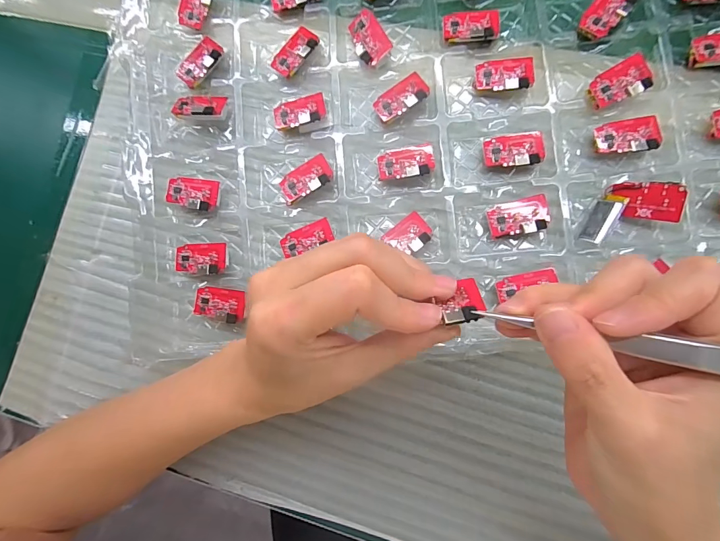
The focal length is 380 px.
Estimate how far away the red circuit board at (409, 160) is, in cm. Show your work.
Edges: (377, 167), (434, 158)
Physical size ≈ 3.7 cm
Apparent size = √((434 − 377)² + (167 − 158)²) = 58 px
Depth = focal length × physical size / apparent size = 380 × 3.7 / 58 = 24.2 cm
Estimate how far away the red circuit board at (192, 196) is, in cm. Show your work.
Edges: (166, 190), (219, 197)
Physical size ≈ 3.7 cm
Apparent size = √((219 − 166)² + (197 − 190)²) = 53 px
Depth = focal length × physical size / apparent size = 380 × 3.7 / 53 = 26.5 cm
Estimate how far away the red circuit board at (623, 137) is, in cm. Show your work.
Edges: (593, 141), (661, 132)
Physical size ≈ 4.1 cm
Apparent size = √((661 − 593)² + (141 − 132)²) = 69 px
Depth = focal length × physical size / apparent size = 380 × 4.1 / 69 = 22.6 cm
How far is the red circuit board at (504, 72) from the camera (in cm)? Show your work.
Edges: (474, 78), (534, 72)
Physical size ≈ 3.8 cm
Apparent size = √((534 − 474)² + (78 − 72)²) = 60 px
Depth = focal length × physical size / apparent size = 380 × 3.8 / 60 = 24.1 cm
